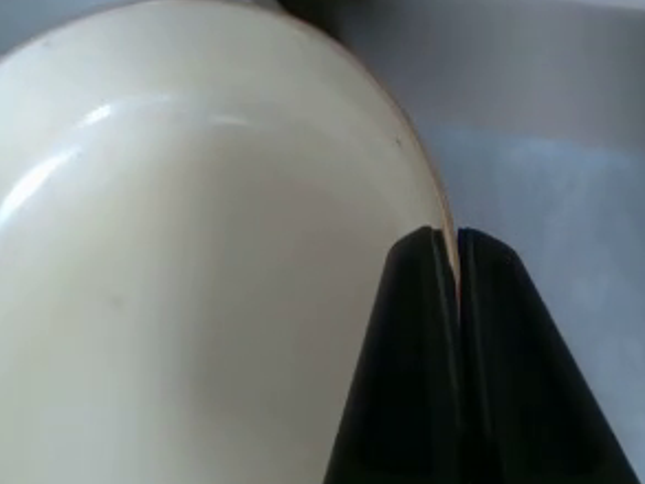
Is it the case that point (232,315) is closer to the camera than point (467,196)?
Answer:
yep
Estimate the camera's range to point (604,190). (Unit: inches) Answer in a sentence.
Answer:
The camera is 29.9 inches from point (604,190).
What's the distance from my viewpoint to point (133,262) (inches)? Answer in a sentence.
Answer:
I'd say 7.3 inches.
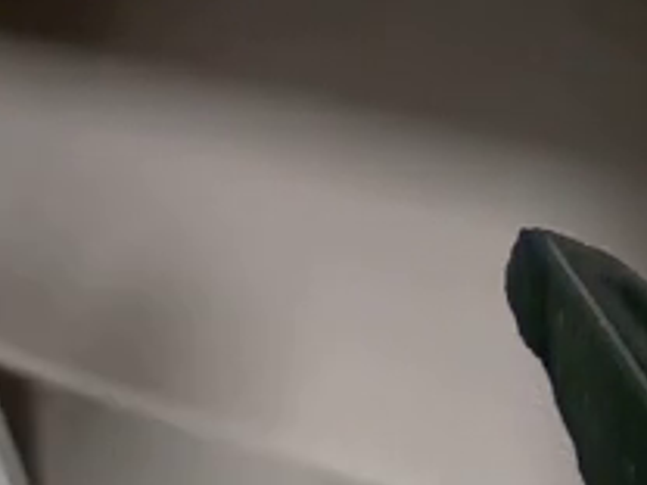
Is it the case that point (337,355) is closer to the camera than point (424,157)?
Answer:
yep
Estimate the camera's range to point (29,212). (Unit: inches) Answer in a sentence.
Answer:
The camera is 22.9 inches from point (29,212).
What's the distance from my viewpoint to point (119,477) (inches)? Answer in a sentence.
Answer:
I'd say 30.2 inches.
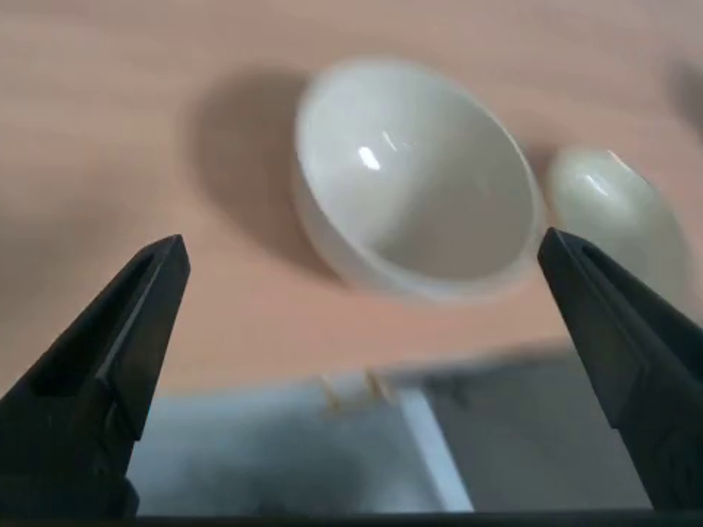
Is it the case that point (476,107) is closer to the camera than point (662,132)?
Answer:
yep
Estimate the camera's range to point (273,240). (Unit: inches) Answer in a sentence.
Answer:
The camera is 10.9 inches from point (273,240).
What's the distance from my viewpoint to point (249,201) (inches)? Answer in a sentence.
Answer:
I'd say 11.0 inches.
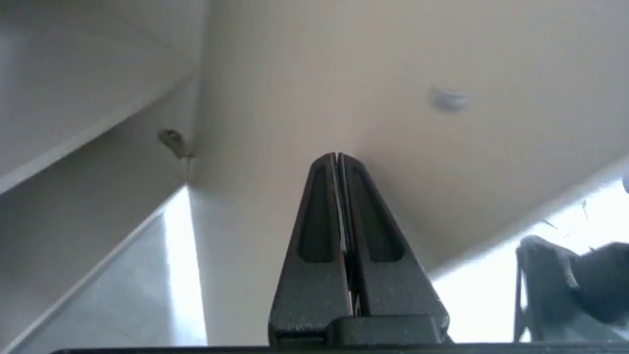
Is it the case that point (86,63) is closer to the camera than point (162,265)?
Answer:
yep
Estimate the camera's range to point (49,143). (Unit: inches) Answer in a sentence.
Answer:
The camera is 12.6 inches from point (49,143).
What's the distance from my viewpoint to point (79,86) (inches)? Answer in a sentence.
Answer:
I'd say 14.8 inches.
